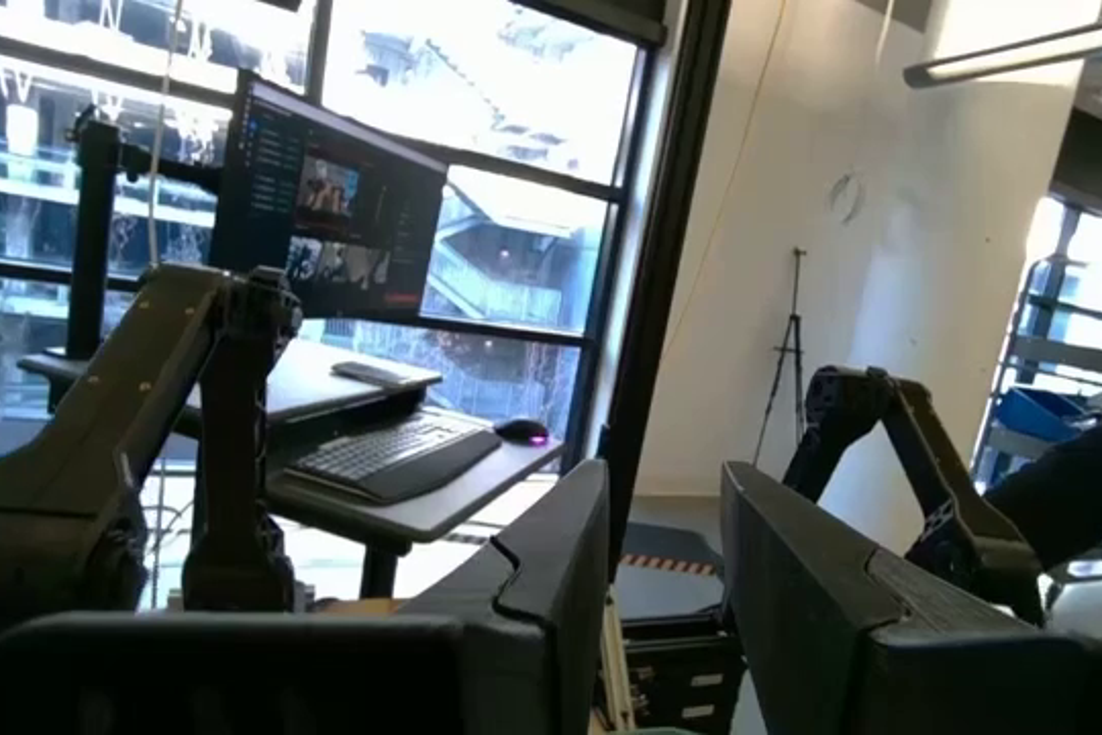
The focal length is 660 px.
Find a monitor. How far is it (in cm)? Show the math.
Position in the image: (333, 192)
Edges: (305, 313), (345, 118)
Apparent size = sqrt((345 - 305)^2 + (313 - 118)^2) = 199 px
Real size: about 34.6 cm
Distance = focal length * real size / apparent size = 660 * 34.6 / 199 = 114.8 cm
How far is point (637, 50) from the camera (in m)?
3.546
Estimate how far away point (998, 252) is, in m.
3.476
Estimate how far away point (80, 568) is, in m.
0.277
